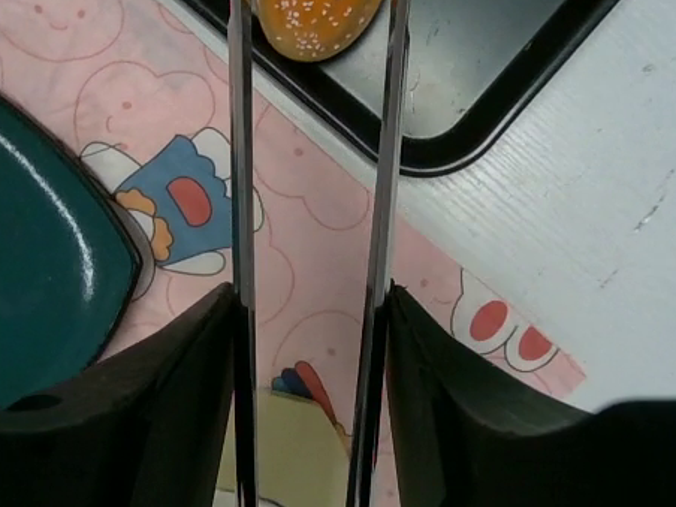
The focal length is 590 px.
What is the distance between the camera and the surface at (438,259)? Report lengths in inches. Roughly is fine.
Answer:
Looks like 11 in.
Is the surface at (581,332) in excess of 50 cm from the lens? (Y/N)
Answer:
N.
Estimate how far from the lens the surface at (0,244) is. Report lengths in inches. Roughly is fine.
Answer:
Looks like 12 in.
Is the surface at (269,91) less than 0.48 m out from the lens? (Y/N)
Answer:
Y.
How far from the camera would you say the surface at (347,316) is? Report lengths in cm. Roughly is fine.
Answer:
The depth is 30 cm.
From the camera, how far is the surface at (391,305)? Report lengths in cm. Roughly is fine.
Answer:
That's 13 cm.
